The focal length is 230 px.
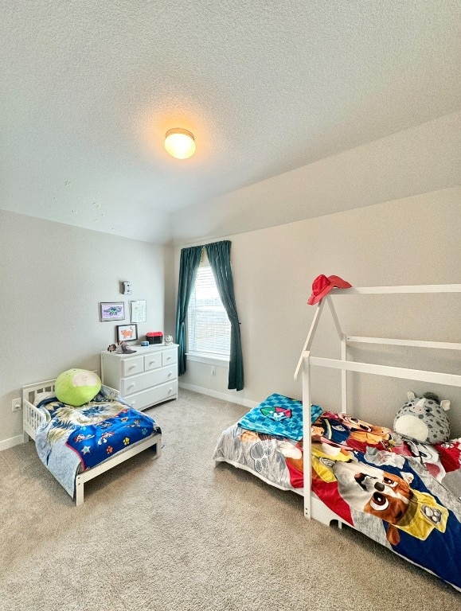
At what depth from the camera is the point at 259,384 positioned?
314 cm

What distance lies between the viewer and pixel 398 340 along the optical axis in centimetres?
210

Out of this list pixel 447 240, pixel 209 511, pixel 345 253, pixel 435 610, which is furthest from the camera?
pixel 345 253

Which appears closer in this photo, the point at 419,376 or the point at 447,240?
the point at 419,376

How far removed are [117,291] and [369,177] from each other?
127 inches

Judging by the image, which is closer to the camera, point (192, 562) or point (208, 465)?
point (192, 562)

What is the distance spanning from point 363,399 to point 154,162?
312 cm

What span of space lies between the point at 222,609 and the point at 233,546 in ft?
0.93

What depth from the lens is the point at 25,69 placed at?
1.29 m

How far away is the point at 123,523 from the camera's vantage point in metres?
1.51

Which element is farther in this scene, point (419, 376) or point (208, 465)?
point (208, 465)

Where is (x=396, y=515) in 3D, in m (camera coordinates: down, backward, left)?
(1.14, -1.25, -0.90)

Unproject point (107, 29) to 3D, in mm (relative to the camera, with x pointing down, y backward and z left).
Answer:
(-1327, -1109, 588)

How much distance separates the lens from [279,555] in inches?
51.5

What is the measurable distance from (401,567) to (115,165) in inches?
137

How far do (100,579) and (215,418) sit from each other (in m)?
1.75

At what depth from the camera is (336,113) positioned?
1.57m

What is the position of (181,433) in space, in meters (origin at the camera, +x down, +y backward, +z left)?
(1.41, -2.54, 0.54)

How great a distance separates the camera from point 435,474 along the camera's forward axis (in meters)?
1.52

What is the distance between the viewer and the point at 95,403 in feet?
8.25

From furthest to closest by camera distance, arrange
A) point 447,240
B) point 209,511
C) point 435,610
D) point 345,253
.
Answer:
point 345,253
point 447,240
point 209,511
point 435,610

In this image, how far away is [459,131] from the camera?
62.1 inches

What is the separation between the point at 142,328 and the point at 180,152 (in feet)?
8.51
